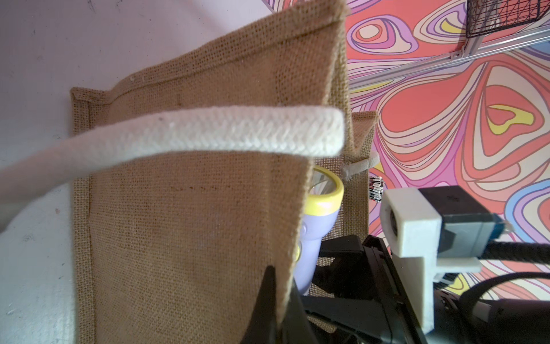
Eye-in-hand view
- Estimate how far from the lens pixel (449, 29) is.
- 23.5 inches.
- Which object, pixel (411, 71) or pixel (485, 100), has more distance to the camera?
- Pixel (411, 71).
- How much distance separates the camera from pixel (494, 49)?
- 24.2 inches.
